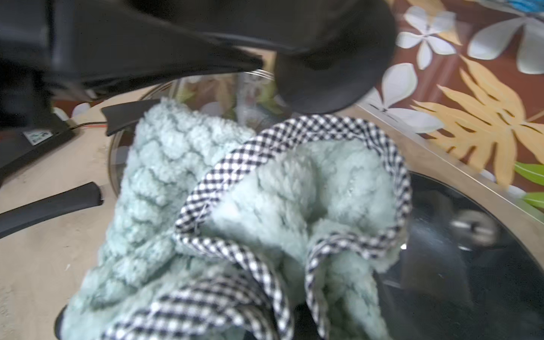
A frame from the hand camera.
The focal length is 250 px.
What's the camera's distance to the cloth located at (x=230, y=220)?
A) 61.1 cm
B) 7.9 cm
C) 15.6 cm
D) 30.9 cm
B
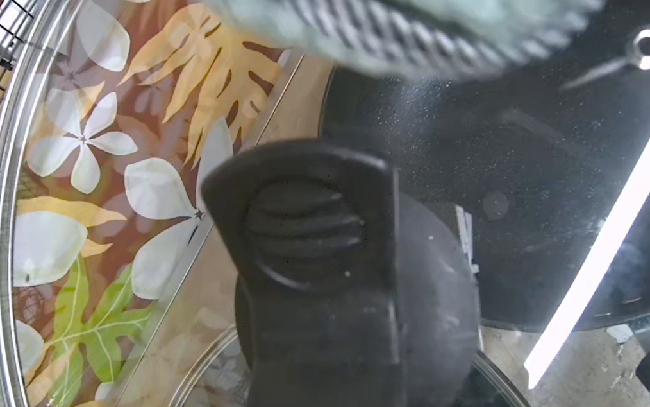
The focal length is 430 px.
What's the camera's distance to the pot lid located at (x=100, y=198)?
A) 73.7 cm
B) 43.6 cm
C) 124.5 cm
B
